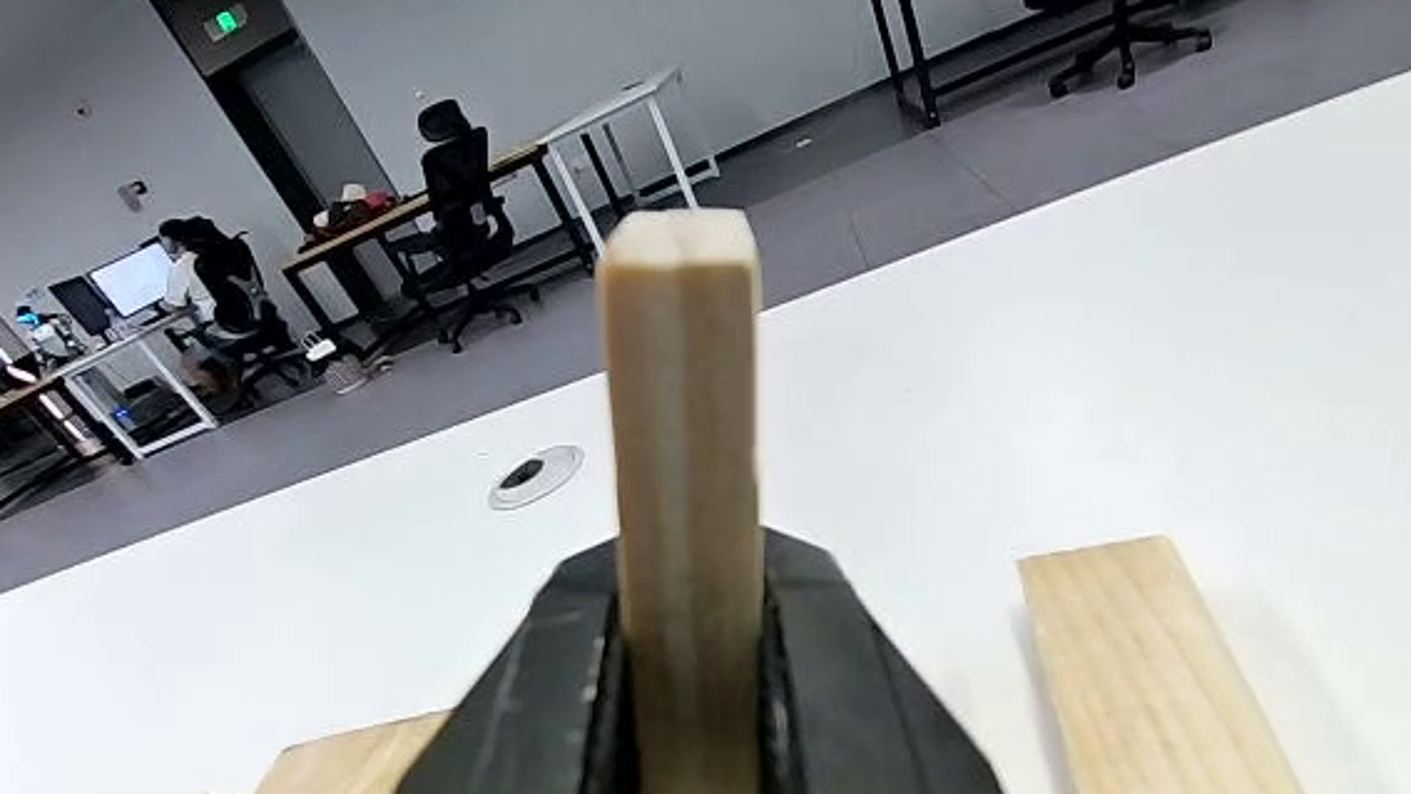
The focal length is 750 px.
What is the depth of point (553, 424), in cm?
45.4
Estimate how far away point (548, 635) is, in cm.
7.0
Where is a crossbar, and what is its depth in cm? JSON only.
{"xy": [680, 558], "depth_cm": 6.9}
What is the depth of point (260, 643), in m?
0.387
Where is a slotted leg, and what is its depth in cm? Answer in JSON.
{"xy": [1178, 730], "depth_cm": 15.1}
